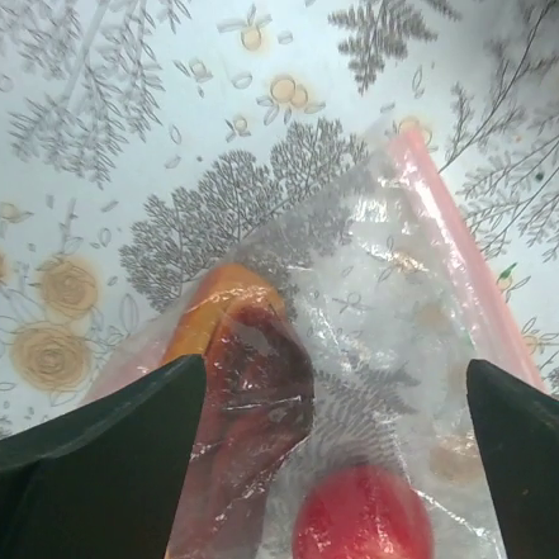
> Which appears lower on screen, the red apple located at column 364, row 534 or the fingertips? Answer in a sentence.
The red apple located at column 364, row 534 is lower in the picture.
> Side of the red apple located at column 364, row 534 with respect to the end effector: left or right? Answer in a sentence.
Measured against the claw, the red apple located at column 364, row 534 lies right.
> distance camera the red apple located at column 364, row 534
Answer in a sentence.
The distance between the lens and the red apple located at column 364, row 534 is 0.239 m.
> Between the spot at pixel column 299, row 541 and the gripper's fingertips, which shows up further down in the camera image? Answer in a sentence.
The spot at pixel column 299, row 541 is further down in the camera image.
